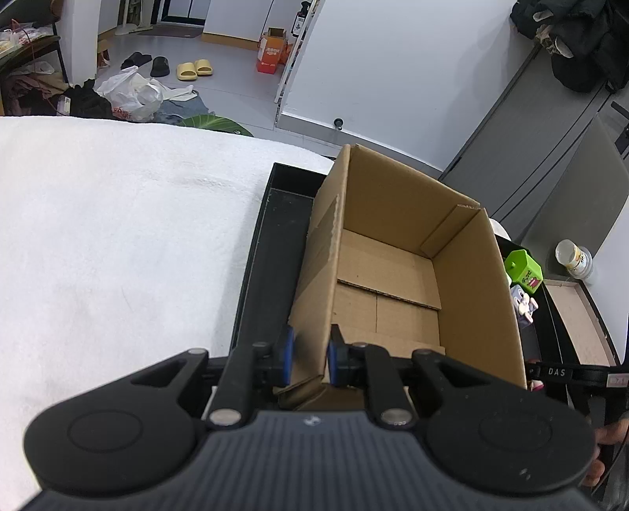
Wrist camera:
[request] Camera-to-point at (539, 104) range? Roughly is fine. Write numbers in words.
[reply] Eighty-three centimetres.
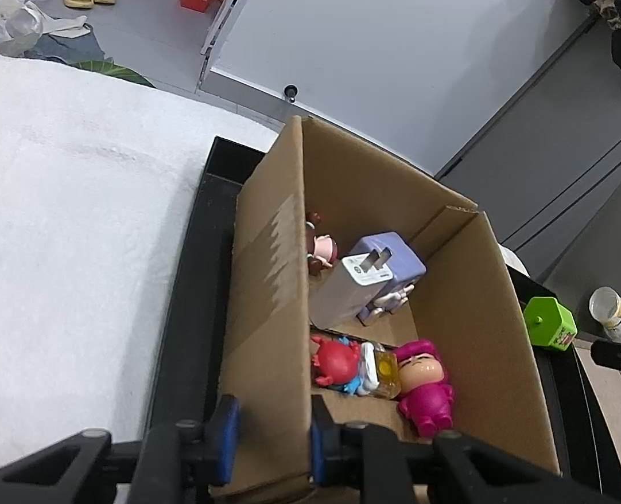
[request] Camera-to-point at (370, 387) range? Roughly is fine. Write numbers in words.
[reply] Twenty-four centimetres.
